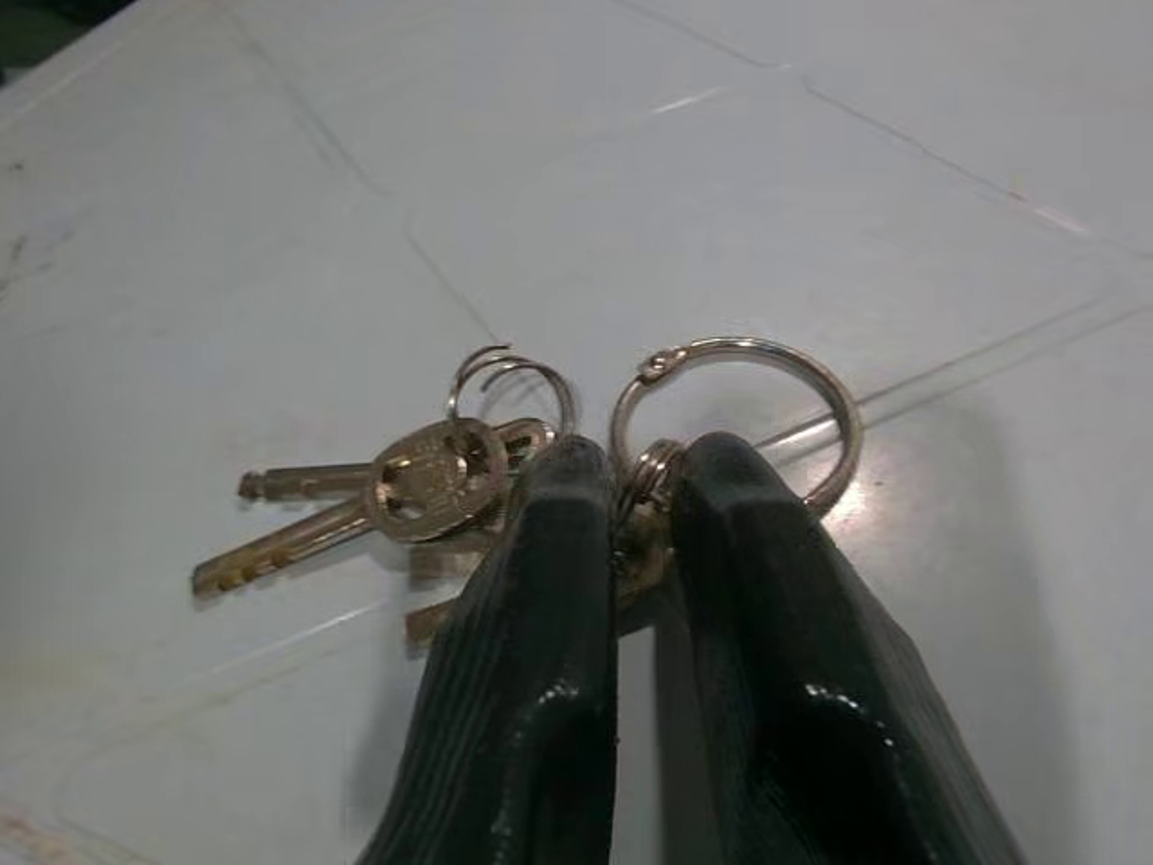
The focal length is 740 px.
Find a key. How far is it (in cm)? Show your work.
Location: (442, 476)
Opposite edges: (208, 593), (503, 446)
Apparent span = sqrt((503 - 208)**2 + (593 - 446)**2) = 330 px
Actual span ~ 5.2 cm
Depth = focal length * actual span / apparent span = 740 * 5.2 / 330 = 11.7 cm
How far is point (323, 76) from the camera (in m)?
0.247
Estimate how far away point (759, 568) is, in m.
0.070
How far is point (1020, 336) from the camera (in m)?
0.125
